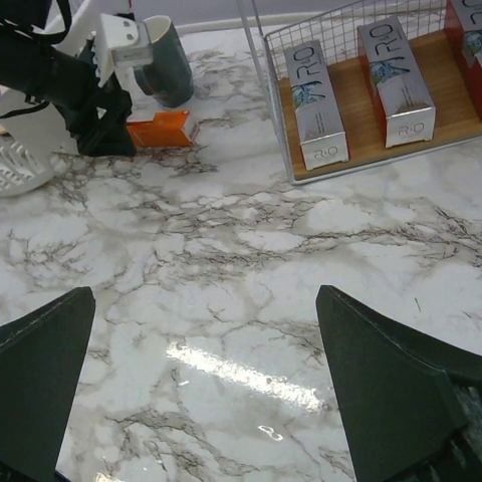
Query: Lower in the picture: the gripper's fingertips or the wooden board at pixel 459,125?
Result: the gripper's fingertips
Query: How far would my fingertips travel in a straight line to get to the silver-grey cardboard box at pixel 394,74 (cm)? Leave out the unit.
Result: 39.1
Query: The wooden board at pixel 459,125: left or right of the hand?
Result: right
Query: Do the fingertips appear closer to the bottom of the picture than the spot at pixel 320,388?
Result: no
